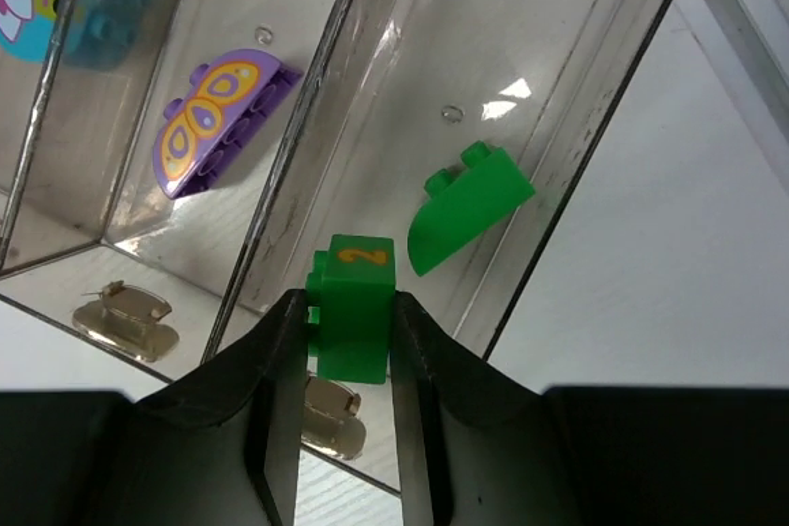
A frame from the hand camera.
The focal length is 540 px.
A gripper sweeps horizontally across the image from the left edge to the right edge. Which does it pass first, the purple butterfly brick at (221, 121) or the green curved brick at (469, 207)?

The purple butterfly brick

If a printer prints this photo starting from its top edge, which of the green curved brick at (469, 207) or the purple butterfly brick at (221, 121) gets printed first?

The purple butterfly brick

If a vertical line is drawn on the image halfway between the green curved brick at (469, 207) and the purple butterfly brick at (221, 121), is the purple butterfly brick at (221, 121) to its left or right?

Left

